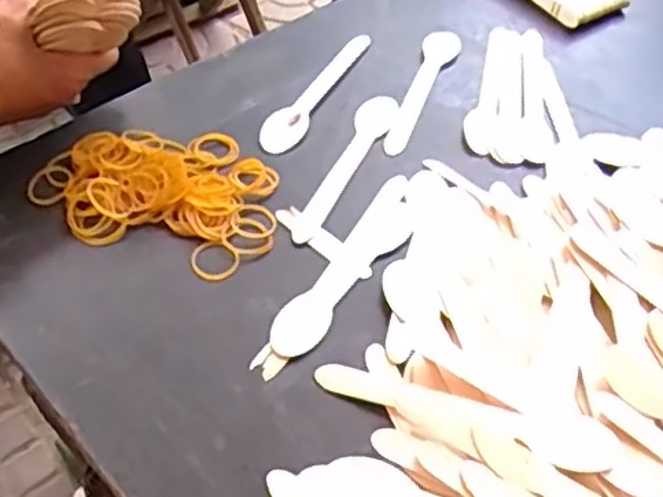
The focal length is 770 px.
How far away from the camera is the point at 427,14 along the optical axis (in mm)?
649

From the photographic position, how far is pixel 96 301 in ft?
1.47

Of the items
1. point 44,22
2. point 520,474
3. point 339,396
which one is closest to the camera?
point 520,474

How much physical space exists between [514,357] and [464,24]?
1.106 ft

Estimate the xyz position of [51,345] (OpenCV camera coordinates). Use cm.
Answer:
(-15.4, 5.3, 42.7)

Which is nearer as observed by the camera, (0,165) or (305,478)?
(305,478)

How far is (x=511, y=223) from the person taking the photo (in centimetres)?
48.0

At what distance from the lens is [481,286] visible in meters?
0.45

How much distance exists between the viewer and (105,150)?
51.0 centimetres

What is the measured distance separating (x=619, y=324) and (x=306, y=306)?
0.17 metres

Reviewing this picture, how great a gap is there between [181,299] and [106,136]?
141mm

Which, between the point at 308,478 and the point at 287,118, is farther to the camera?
the point at 287,118

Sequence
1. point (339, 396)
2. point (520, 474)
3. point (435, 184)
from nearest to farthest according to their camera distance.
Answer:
point (520, 474) → point (339, 396) → point (435, 184)

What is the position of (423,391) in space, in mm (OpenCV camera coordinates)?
(49, 76, 407)

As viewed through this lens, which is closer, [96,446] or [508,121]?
[96,446]

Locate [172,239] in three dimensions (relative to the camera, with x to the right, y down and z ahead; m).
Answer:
(-0.098, -0.006, 0.478)

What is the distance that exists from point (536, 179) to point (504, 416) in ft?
0.64

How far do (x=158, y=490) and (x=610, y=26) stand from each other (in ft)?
1.74

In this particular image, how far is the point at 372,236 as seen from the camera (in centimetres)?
48.2

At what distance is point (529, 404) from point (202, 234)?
21.9 centimetres

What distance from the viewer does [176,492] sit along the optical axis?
37.4 cm

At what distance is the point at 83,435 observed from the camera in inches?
15.32

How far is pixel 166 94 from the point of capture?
1.865 ft
